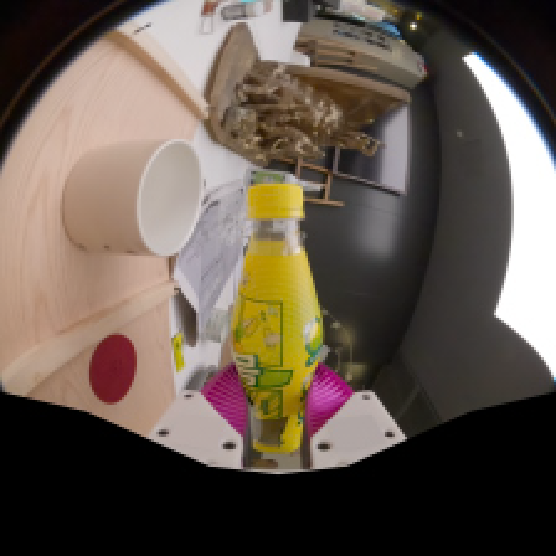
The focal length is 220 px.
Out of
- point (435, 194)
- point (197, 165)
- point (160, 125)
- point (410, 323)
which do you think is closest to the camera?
point (197, 165)

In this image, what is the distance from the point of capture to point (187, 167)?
14.6 cm

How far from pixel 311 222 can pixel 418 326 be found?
1.934 meters

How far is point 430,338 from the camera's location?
2028mm

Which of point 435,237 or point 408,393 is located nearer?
point 408,393

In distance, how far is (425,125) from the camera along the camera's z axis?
1822 mm

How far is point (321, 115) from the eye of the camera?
40.1 centimetres

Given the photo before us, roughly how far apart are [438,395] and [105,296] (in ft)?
8.554

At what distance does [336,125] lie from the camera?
43.7 centimetres

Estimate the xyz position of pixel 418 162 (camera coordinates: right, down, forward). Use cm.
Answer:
(177.4, -145.5, 201.9)

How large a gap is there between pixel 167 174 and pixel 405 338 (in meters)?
3.258

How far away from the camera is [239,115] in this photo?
0.272 metres

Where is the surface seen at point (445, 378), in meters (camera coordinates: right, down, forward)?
(1.719, 1.041, 1.512)

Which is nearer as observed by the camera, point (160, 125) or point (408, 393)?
point (160, 125)

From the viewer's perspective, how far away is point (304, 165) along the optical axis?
210.0 centimetres

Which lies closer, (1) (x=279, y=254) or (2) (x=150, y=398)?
(1) (x=279, y=254)

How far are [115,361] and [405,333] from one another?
10.646 feet

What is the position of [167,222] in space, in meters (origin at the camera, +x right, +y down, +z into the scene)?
(-0.093, -0.046, 0.161)

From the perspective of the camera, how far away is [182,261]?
1.068ft

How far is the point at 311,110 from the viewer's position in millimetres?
302

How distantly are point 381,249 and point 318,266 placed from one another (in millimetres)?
789

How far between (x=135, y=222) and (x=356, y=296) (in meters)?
2.665

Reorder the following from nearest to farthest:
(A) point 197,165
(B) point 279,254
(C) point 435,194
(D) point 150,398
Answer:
(B) point 279,254 → (A) point 197,165 → (D) point 150,398 → (C) point 435,194
